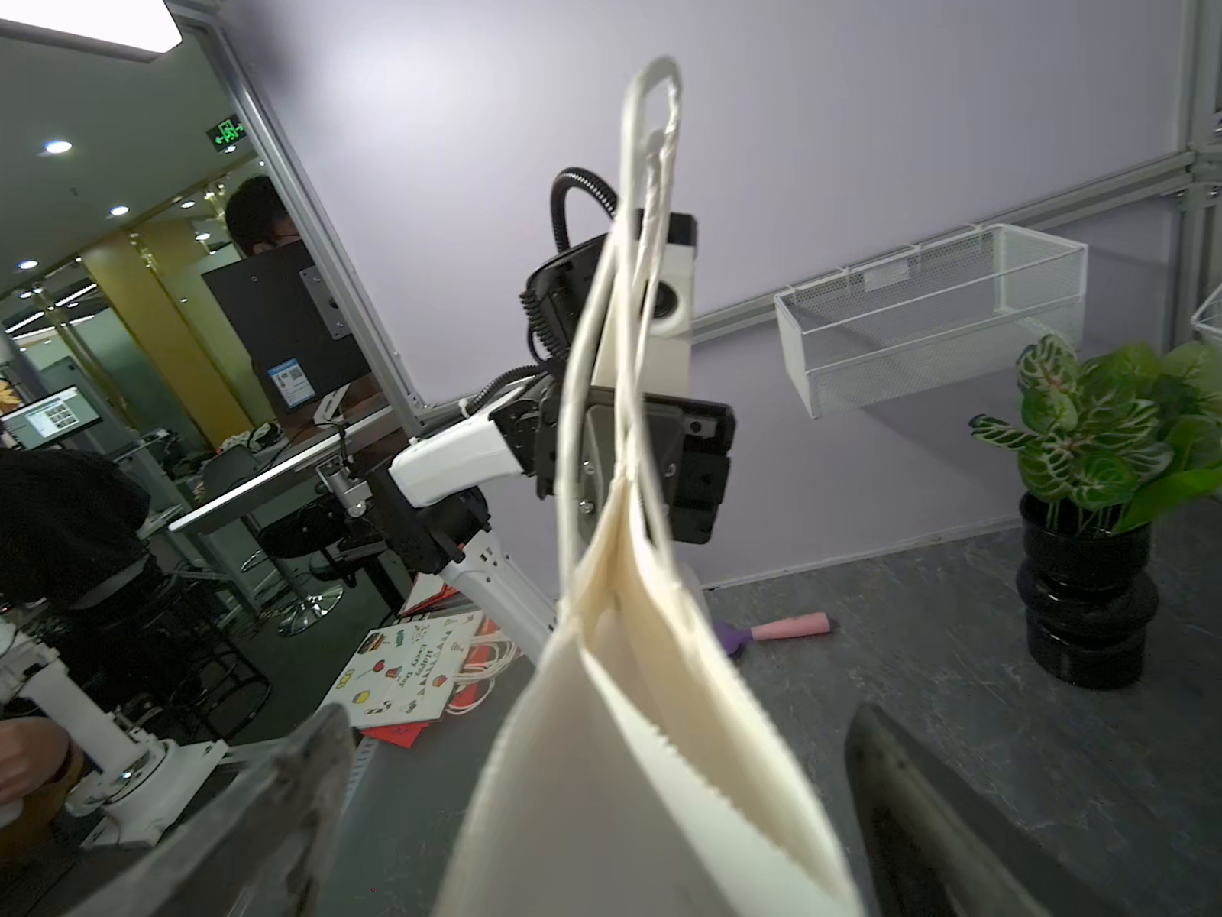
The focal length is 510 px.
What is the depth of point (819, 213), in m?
0.64
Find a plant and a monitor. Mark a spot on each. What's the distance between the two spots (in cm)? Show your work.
Plant: pixel (1116, 447), depth ~ 40.8 cm
Monitor: pixel (57, 415), depth ~ 258.0 cm
Gap in the image plane ~ 312.0 cm
Depth gap = 258.0 - 40.8 = 217.2 cm
Distance = sqrt(gap in the image plane**2 + depth gap**2) = sqrt(312.0**2 + 217.2**2) = 380.2 cm
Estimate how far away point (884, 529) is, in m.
0.77
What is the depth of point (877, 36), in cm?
55.7
